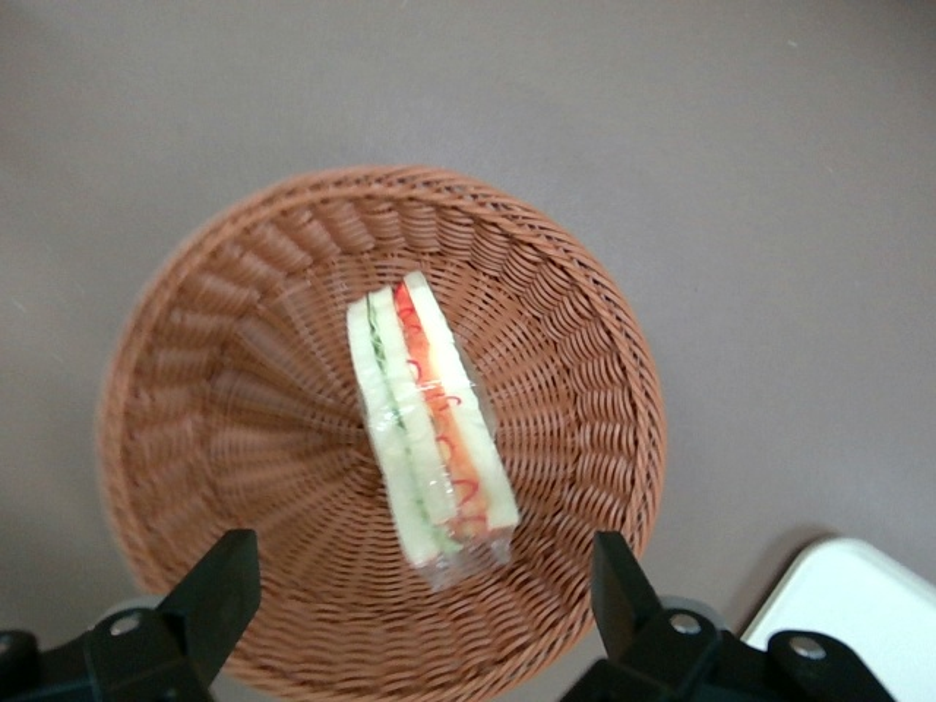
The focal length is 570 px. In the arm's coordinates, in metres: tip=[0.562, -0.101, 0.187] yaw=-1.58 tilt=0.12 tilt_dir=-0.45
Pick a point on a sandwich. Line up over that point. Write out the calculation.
Sandwich: pixel (429, 432)
Where the gripper would land: (432, 481)
Gap right in the image: about -0.001 m
Gap up in the image: about 0.017 m
Image right, in the arm's axes = (cos(yaw), sin(yaw)) = (cos(-1.58), sin(-1.58)) = (-0.009, -1.000)
Image up, in the arm's axes = (-sin(yaw), cos(yaw)) = (1.000, -0.009)
Move = gap right * image right + gap up * image up = -0.001 * (-0.009, -1.000) + 0.017 * (1.000, -0.009) = (0.017, 0.001) m
Goal = tip + move = (0.562, -0.101) + (0.017, 0.001) = (0.579, -0.100) m
Distance to move = sqrt(0.017^2 + 0.001^2) = 0.017 m
Lined up to begin with (within 0.02 m)? 0.017 < 0.02, so yes
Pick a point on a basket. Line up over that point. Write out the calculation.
Basket: pixel (190, 438)
Where the gripper would land: (432, 481)
Gap right in the image: about -0.139 m
Gap up in the image: about 0.000 m
Image right, in the arm's axes = (cos(yaw), sin(yaw)) = (cos(-1.58), sin(-1.58)) = (-0.009, -1.000)
Image up, in the arm's axes = (-sin(yaw), cos(yaw)) = (1.000, -0.009)
Move = gap right * image right + gap up * image up = -0.139 * (-0.009, -1.000) + 0.000 * (1.000, -0.009) = (0.001, 0.139) m
Goal = tip + move = (0.562, -0.101) + (0.001, 0.139) = (0.563, 0.038) m
Distance to move = sqrt(0.001^2 + 0.139^2) = 0.139 m
Lined up to begin with (within 0.02 m)? 0.139 >= 0.02, so no
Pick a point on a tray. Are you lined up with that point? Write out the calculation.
Tray: pixel (862, 600)
Where the gripper would land: (432, 481)
Gap right in the image: about 0.277 m
Gap up in the image: about -0.121 m
Image right, in the arm's axes = (cos(yaw), sin(yaw)) = (cos(-1.58), sin(-1.58)) = (-0.009, -1.000)
Image up, in the arm's axes = (-sin(yaw), cos(yaw)) = (1.000, -0.009)
Move = gap right * image right + gap up * image up = 0.277 * (-0.009, -1.000) + (-0.121) * (1.000, -0.009) = (-0.123, -0.276) m
Goal = tip + move = (0.562, -0.101) + (-0.123, -0.276) = (0.439, -0.377) m
Distance to move = sqrt((-0.123)^2 + (-0.276)^2) = 0.302 m
Lined up (within 0.02 m)? 0.302 >= 0.02, so no
